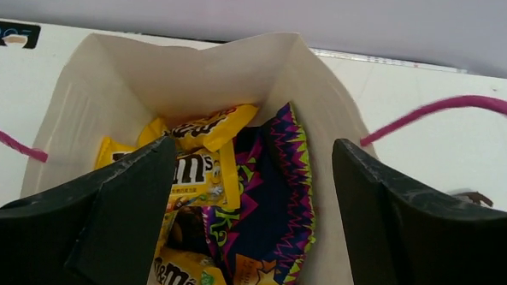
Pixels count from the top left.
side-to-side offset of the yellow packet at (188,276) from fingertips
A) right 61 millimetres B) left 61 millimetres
B
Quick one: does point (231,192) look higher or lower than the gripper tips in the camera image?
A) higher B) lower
B
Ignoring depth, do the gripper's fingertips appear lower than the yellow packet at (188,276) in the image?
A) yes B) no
B
